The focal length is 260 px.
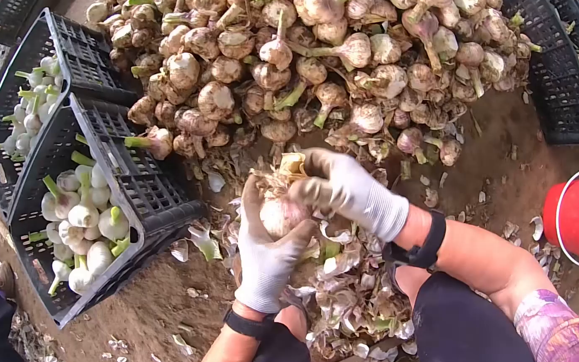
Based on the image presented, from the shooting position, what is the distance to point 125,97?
453mm

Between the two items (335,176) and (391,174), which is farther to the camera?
(391,174)

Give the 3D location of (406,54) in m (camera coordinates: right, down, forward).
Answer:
(0.192, -0.205, 0.352)

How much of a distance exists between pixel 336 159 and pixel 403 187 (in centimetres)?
26.8

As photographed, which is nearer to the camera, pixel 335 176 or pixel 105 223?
pixel 335 176

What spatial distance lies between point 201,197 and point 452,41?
54.1 cm

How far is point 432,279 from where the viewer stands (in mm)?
291

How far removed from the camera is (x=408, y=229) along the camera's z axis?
25.5 centimetres

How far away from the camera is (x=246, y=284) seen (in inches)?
11.15

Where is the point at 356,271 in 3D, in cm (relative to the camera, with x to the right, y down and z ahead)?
(13.9, 18.4, 49.6)

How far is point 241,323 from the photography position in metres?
0.264

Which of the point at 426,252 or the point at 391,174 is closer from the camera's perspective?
the point at 426,252

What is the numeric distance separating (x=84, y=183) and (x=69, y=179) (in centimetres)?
8.1

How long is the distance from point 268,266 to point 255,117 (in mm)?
255

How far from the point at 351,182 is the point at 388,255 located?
0.410 ft

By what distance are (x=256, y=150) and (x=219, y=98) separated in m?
0.146

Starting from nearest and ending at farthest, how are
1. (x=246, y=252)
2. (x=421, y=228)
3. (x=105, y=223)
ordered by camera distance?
1. (x=421, y=228)
2. (x=246, y=252)
3. (x=105, y=223)

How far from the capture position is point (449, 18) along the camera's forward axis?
0.285 metres

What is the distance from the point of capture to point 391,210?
0.257m

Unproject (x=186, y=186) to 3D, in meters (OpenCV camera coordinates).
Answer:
(-0.207, 0.011, 0.492)

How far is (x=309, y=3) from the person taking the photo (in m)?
0.276

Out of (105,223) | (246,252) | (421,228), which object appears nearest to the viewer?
(421,228)

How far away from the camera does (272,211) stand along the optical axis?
29.1 cm
